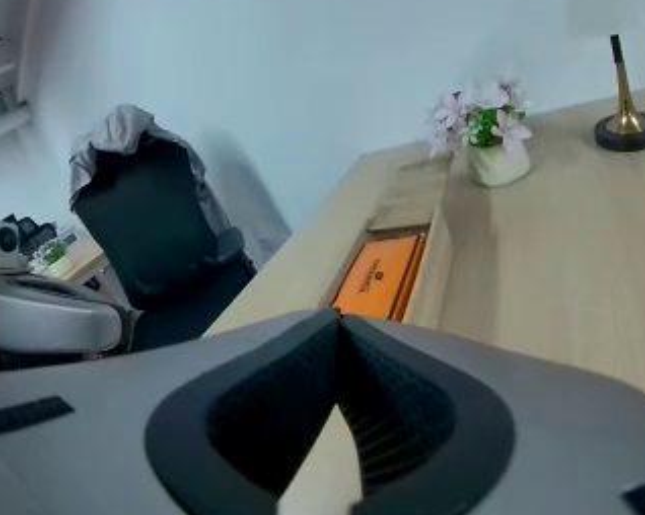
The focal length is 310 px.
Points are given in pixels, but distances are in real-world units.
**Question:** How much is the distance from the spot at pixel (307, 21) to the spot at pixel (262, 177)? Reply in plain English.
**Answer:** They're about 71.1 cm apart.

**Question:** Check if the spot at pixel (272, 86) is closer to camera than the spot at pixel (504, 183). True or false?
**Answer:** False.

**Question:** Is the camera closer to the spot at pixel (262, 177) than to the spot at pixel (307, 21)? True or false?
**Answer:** False.

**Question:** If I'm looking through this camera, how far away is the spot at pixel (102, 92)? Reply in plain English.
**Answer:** 158.8 cm, roughly.

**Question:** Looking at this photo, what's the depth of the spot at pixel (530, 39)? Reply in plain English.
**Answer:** Its depth is about 51.4 cm.

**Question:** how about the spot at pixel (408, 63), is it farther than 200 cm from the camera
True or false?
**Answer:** False.

